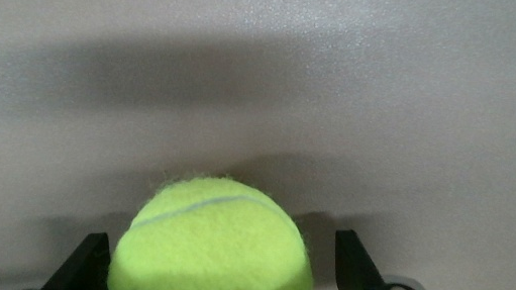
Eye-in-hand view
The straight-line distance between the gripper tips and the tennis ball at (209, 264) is 5.7 cm.
